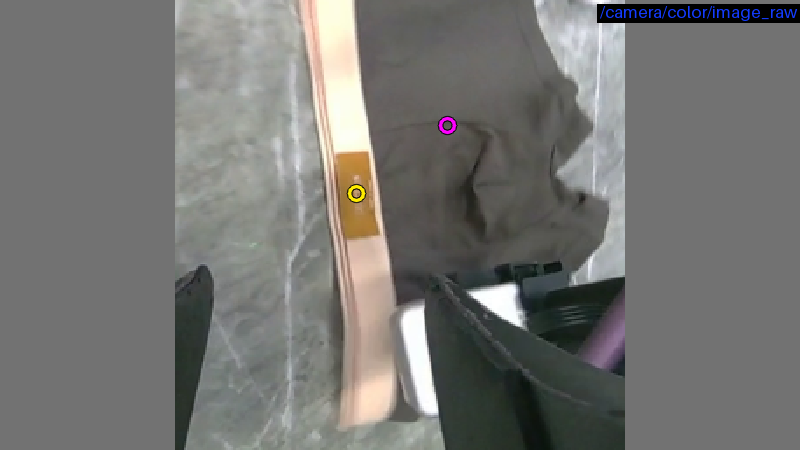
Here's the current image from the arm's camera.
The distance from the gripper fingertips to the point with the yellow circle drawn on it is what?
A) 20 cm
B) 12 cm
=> A
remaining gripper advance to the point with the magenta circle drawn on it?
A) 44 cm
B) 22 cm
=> B
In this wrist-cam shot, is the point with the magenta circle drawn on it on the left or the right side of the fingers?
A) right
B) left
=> A
